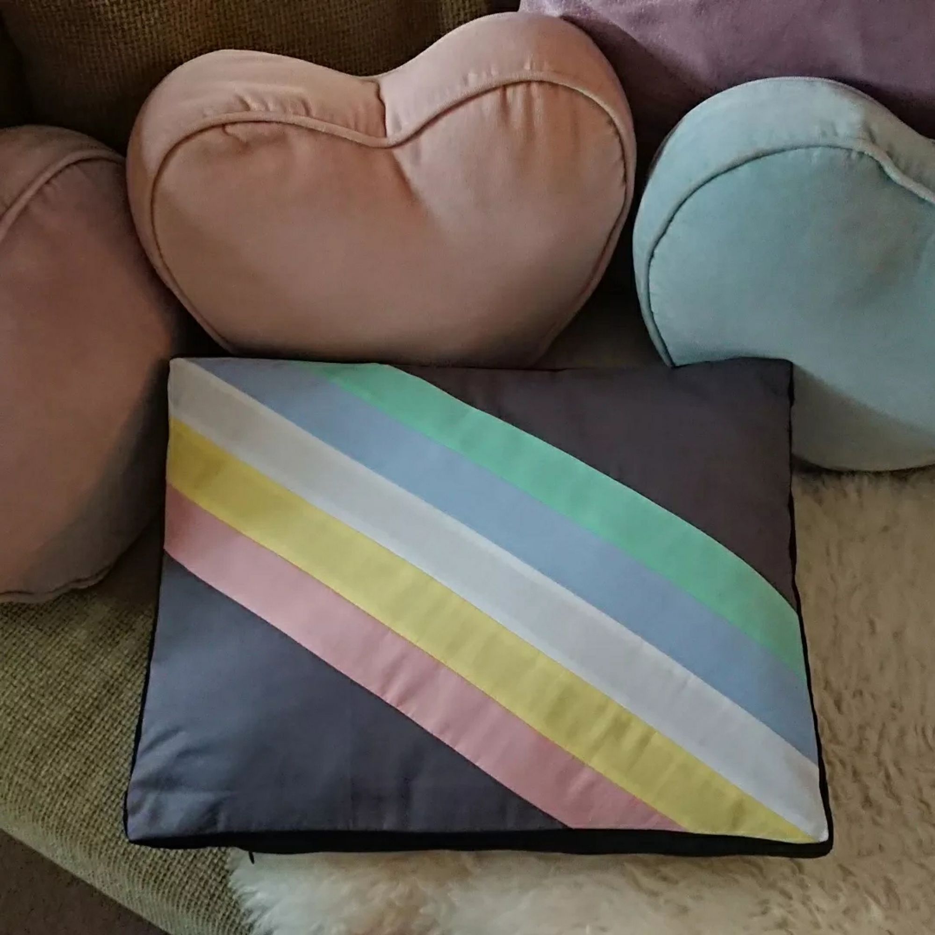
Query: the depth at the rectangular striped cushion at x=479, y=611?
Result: about 97.7 cm
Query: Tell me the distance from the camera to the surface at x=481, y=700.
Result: about 96.5 cm
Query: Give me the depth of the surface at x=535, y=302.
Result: about 107.3 cm
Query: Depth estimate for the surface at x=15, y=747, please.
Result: about 105.8 cm
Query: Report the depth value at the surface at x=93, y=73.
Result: about 102.9 cm
